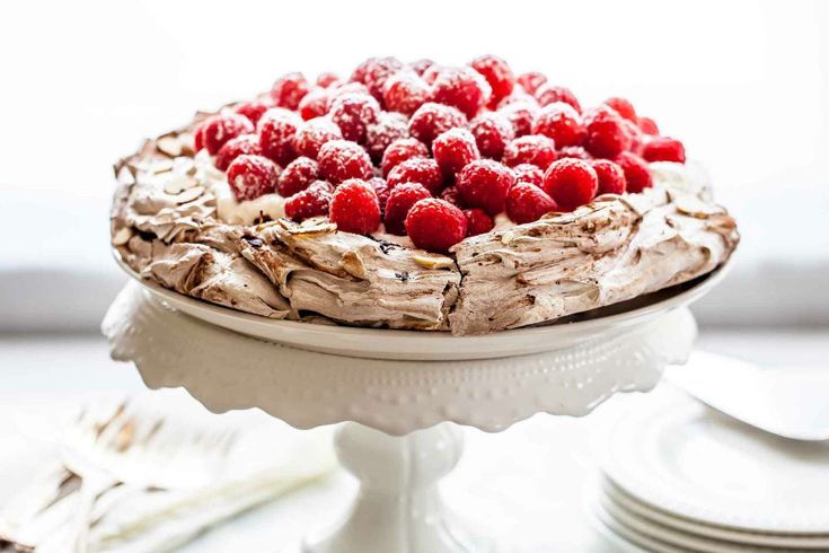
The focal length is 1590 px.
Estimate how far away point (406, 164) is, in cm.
63.7
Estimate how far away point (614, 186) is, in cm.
65.2
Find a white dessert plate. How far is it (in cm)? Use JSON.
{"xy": [438, 341], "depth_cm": 57.9}
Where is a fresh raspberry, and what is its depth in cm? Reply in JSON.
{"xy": [435, 225], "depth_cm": 60.1}
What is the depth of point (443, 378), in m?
0.594
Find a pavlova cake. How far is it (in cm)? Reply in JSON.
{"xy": [419, 200], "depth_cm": 61.7}
